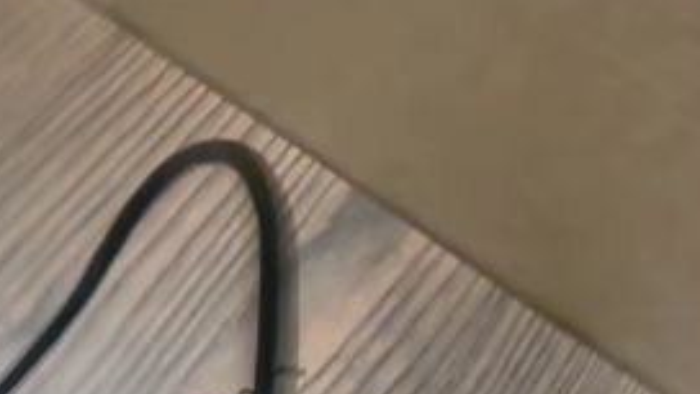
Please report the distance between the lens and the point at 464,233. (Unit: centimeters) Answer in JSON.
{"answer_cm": 31.4}
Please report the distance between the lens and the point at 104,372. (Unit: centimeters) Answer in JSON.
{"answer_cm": 29.7}
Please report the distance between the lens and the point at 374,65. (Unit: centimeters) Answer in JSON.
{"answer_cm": 26.7}
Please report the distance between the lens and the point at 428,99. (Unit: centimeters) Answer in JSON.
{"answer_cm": 26.4}
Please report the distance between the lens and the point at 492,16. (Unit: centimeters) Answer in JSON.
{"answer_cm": 21.7}
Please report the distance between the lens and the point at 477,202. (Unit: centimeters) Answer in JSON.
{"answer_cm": 29.4}
